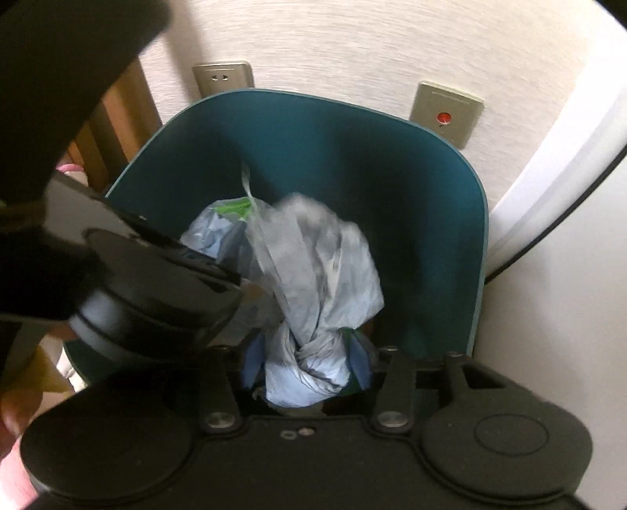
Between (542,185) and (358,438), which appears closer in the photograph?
(358,438)

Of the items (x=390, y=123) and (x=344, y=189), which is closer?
(x=390, y=123)

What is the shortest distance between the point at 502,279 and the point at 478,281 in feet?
1.298

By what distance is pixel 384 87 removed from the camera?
0.281 metres

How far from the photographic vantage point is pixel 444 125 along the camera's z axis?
310 mm

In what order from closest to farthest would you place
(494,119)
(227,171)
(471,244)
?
(471,244)
(227,171)
(494,119)

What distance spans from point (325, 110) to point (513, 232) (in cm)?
38.3

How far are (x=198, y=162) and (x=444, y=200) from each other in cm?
17.7

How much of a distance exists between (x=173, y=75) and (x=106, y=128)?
0.424ft

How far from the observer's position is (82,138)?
30.6 centimetres

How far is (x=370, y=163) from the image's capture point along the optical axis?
8.06 inches

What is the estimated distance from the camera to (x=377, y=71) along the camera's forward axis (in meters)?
0.263

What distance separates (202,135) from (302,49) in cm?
17.4

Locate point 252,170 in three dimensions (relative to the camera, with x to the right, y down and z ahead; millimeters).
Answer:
(-48, -83, 231)

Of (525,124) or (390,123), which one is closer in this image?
(390,123)

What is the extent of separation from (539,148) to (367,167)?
0.288 metres

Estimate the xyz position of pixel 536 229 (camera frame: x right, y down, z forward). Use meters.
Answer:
(0.338, -0.059, 0.332)

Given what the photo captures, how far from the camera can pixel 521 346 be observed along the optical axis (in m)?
0.337

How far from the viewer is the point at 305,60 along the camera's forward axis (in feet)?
0.868

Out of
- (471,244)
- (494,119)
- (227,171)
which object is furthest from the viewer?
(494,119)

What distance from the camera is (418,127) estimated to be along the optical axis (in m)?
0.162

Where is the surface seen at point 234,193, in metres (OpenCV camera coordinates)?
(-0.063, -0.064, 0.235)

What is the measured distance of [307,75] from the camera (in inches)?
11.18
